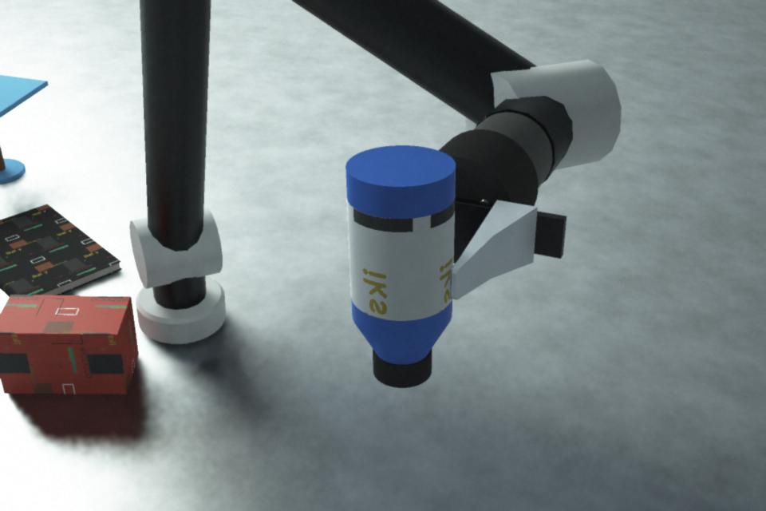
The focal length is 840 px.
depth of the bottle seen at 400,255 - 36.7 cm
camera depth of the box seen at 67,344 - 80.9 cm
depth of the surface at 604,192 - 127.3 cm
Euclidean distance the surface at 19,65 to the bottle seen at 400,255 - 143.3 cm
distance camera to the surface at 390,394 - 87.1 cm
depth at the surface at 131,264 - 104.2 cm
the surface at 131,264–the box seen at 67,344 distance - 24.5 cm
